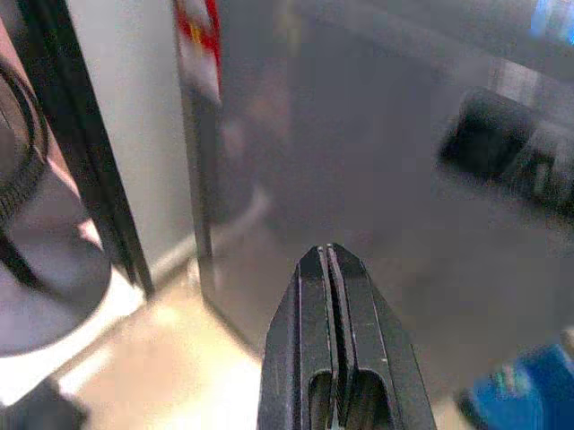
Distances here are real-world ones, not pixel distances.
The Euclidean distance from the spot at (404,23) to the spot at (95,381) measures 85.4 cm.
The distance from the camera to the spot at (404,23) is 21.8 cm.
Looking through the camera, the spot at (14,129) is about 55.0 cm away.
